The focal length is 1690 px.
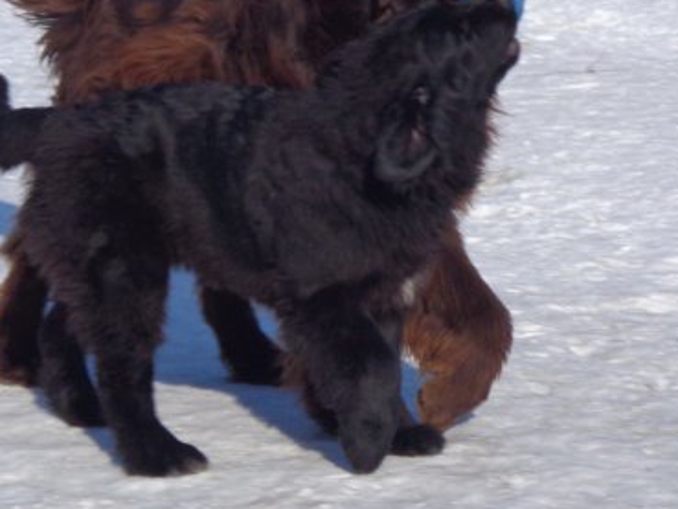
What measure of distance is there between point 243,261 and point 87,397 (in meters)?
0.76

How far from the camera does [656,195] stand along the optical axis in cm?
796

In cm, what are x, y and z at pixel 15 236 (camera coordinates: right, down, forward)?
(-107, -6, 560)

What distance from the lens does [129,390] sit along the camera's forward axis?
15.5 ft

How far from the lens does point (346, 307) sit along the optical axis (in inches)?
182

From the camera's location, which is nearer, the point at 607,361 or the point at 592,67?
the point at 607,361

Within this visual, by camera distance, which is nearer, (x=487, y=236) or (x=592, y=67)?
(x=487, y=236)

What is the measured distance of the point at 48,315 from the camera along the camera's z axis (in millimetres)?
5250

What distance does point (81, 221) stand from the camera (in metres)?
4.79

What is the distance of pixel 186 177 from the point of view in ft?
15.9

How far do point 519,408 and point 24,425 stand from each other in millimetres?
1518

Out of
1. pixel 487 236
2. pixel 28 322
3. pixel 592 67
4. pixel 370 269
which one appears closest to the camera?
pixel 370 269

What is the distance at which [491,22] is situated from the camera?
15.1ft

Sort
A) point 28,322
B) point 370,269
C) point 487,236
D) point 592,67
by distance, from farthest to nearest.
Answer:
point 592,67, point 487,236, point 28,322, point 370,269

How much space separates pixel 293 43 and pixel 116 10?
1022 mm

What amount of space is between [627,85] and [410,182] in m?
5.93

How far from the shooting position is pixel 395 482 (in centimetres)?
461

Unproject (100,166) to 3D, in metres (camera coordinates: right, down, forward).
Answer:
(-0.68, -0.25, 4.85)

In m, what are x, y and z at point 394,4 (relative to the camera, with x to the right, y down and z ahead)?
(0.17, -0.75, 5.03)

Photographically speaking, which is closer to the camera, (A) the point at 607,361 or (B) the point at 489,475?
(B) the point at 489,475

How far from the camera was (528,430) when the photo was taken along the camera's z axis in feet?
16.6

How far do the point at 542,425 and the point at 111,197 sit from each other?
1.46 metres

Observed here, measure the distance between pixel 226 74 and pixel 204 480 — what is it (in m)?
1.45
